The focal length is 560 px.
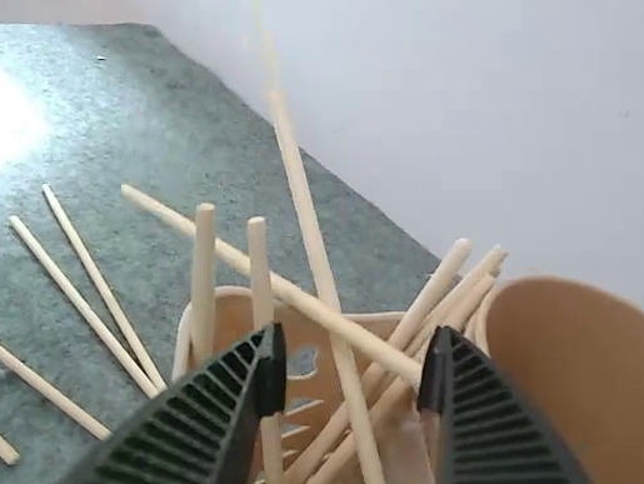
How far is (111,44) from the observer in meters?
0.594

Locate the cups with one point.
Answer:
(584, 393)

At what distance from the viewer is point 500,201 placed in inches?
18.70

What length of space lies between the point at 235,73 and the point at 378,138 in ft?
0.633

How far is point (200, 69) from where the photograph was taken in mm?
617

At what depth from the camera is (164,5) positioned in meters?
0.670

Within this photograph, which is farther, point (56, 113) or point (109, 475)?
point (56, 113)

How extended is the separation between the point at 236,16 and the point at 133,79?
131 mm

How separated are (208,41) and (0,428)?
48.7 centimetres

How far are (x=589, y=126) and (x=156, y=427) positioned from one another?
1.312 feet

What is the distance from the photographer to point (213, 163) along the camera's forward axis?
480mm

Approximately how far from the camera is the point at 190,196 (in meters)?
0.436

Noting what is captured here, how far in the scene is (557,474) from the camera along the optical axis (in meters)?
0.083

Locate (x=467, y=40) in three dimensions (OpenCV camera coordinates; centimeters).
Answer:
(11.5, -16.0, 44.5)

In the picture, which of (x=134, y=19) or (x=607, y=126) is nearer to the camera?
(x=607, y=126)

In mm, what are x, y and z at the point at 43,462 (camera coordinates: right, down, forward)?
(-124, 98, 256)

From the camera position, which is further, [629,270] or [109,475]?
[629,270]

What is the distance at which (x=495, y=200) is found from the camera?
47.7 centimetres
